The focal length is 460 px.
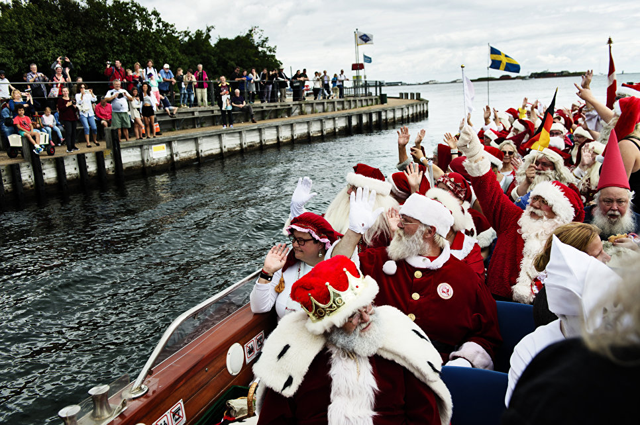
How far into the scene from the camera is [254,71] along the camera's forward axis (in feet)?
72.9

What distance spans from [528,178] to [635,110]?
1.01m

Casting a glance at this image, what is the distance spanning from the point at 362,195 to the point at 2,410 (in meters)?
4.03

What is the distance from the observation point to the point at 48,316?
622 centimetres

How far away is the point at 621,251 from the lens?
8.94ft

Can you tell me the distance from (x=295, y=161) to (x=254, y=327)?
15809 mm

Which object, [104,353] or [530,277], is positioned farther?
[104,353]

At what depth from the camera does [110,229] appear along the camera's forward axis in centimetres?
990

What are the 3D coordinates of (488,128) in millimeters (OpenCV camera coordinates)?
(3326, -1653, 9164)

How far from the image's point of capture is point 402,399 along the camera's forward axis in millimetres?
1854

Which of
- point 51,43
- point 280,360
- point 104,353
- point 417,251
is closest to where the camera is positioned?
point 280,360

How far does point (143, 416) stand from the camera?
212 centimetres

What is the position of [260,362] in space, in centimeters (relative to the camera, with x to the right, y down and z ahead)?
(-24, 60, 186)

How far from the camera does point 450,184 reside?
377cm

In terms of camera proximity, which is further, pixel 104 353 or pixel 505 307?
pixel 104 353

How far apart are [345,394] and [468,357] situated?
920 mm

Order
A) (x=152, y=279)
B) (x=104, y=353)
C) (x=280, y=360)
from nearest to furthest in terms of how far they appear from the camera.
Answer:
(x=280, y=360), (x=104, y=353), (x=152, y=279)

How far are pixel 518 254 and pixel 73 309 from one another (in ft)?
19.0

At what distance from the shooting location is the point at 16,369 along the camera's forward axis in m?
5.06

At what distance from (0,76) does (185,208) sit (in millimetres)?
6389

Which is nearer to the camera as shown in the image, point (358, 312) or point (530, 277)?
point (358, 312)

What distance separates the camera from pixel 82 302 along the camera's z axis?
258 inches

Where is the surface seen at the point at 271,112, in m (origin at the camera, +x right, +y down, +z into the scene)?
(-2.41, -4.99, 23.27)
